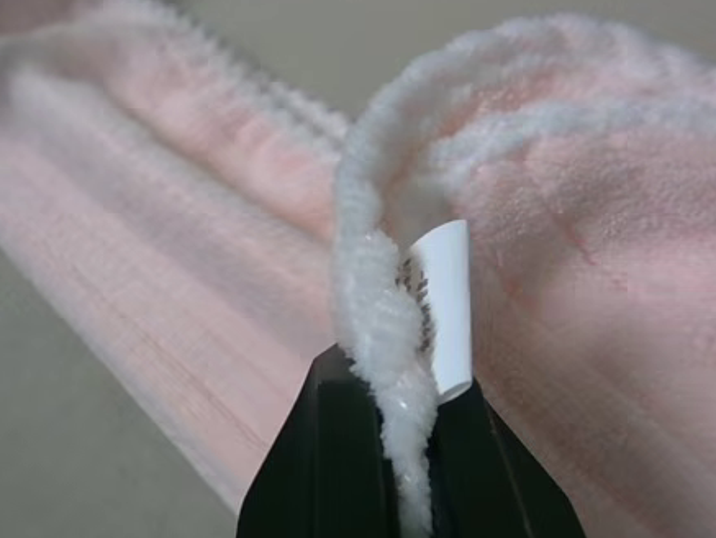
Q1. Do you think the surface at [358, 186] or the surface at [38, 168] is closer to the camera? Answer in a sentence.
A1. From the camera's viewpoint, the closer of the surface at [358, 186] and the surface at [38, 168] is the surface at [358, 186].

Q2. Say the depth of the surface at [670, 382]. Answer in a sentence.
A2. From where the picture was taken, the surface at [670, 382] is about 109 mm away.

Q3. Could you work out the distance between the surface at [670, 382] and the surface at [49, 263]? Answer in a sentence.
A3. As the crow flies, the surface at [670, 382] to the surface at [49, 263] is 167 mm.

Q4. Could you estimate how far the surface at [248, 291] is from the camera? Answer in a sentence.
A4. The distance from the camera to the surface at [248, 291] comes out to 154 mm.

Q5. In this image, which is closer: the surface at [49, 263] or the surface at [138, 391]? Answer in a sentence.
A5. Comparing the surface at [49, 263] and the surface at [138, 391], the smaller distance from the camera belongs to the surface at [138, 391].

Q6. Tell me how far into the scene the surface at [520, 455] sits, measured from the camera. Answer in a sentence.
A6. The z-distance from the camera to the surface at [520, 455] is 68 mm.

